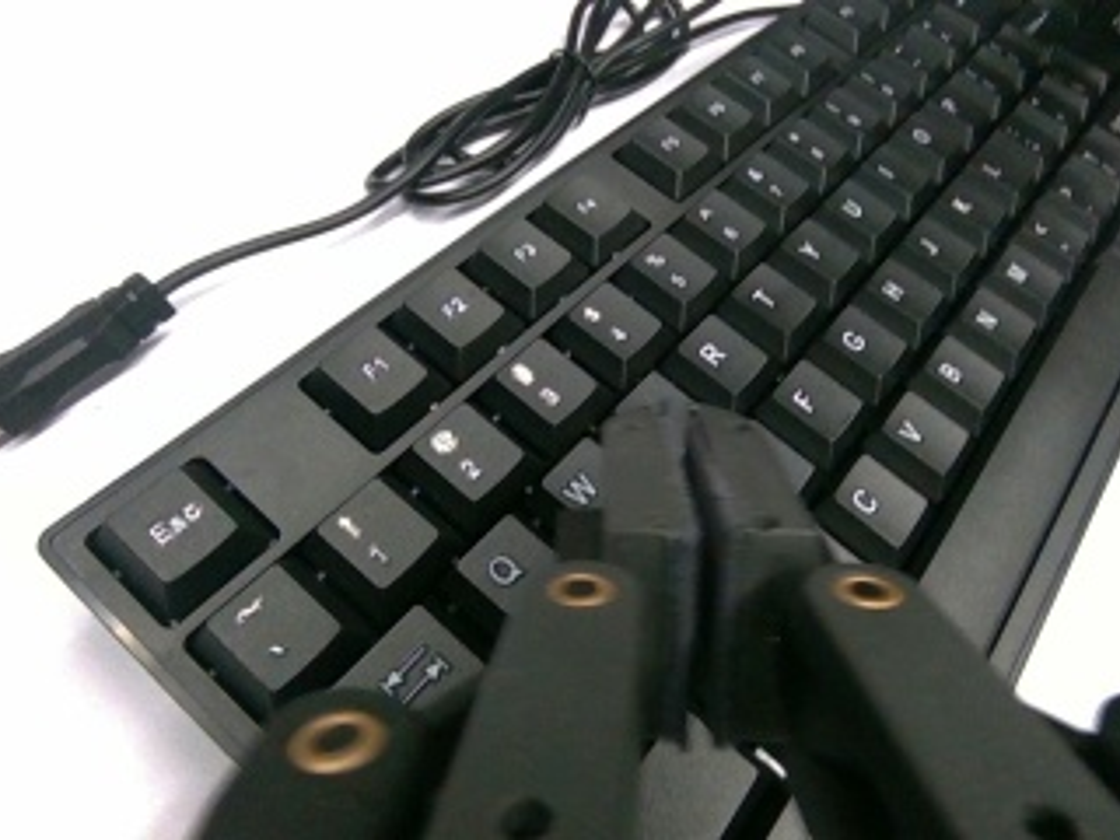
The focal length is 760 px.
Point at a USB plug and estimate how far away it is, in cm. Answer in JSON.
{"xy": [40, 376], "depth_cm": 13.1}
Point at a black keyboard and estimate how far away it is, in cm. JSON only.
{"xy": [873, 246], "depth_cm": 16.8}
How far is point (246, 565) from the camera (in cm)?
11.3
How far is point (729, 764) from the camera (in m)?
0.091
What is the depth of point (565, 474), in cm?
12.5
